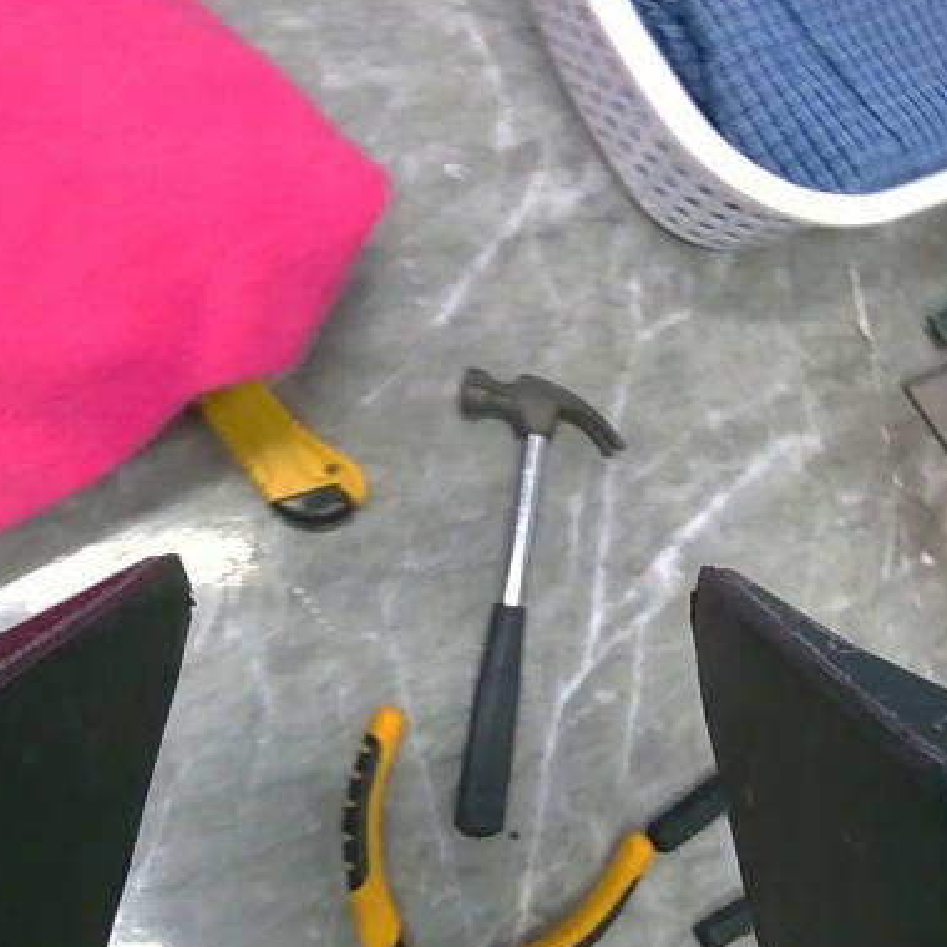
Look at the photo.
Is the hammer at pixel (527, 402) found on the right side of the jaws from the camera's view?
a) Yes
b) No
a
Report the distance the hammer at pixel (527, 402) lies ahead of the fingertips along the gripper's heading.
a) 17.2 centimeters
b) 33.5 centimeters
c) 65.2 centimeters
a
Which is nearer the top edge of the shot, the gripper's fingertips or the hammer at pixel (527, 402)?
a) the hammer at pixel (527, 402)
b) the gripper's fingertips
a
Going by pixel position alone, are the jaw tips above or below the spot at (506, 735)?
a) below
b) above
b
